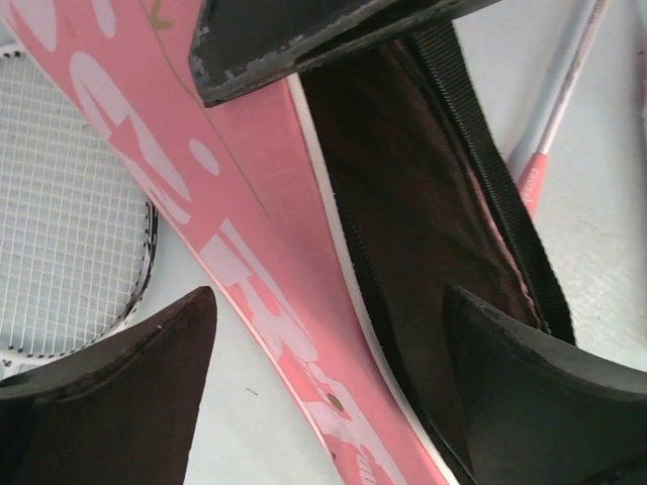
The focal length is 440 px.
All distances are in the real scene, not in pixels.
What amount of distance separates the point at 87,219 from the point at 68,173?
0.04 metres

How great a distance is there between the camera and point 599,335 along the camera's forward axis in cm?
28.5

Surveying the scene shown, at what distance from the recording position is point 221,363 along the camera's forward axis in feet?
1.08

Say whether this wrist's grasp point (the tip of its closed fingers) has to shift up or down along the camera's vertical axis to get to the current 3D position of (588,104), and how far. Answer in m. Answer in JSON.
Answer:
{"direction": "up", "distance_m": 0.107}

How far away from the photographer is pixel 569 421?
0.07 m

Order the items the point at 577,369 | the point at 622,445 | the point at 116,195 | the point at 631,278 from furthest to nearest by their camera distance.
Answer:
the point at 116,195
the point at 631,278
the point at 577,369
the point at 622,445

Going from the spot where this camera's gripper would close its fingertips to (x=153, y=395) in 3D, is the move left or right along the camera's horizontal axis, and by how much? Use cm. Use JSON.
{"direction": "left", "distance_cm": 4.1}

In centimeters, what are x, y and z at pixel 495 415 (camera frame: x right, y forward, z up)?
(4.1, 10.1, -4.1)

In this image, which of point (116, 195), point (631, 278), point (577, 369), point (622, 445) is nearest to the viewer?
point (622, 445)

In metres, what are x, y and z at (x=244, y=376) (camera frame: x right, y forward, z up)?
(-0.060, 0.328, -0.101)

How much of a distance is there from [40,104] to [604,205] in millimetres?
406

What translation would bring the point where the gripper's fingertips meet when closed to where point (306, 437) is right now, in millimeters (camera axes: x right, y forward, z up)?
(-14, 176, -128)

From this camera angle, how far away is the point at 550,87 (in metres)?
0.28

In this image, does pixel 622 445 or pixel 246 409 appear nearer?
pixel 622 445

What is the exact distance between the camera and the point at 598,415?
62 millimetres

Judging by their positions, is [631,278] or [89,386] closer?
[89,386]

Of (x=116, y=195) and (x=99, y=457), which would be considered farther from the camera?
(x=116, y=195)

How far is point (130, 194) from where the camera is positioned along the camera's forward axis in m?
0.32

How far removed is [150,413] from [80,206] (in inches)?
11.17

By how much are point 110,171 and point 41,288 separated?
4.38 inches

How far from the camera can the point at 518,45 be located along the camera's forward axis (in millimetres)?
275

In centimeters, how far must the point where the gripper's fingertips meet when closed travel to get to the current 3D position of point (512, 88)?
21.3

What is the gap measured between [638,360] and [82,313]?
0.40 metres

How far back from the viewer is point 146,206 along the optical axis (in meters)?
0.32

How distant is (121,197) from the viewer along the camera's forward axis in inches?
12.72

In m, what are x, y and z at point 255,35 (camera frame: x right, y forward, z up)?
(-0.015, 0.099, 0.047)

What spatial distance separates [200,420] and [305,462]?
8.7 centimetres
